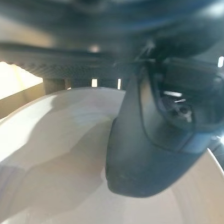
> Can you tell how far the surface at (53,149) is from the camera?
9.7 centimetres
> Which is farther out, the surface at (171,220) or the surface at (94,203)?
The surface at (171,220)
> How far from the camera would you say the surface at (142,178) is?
7.3 centimetres
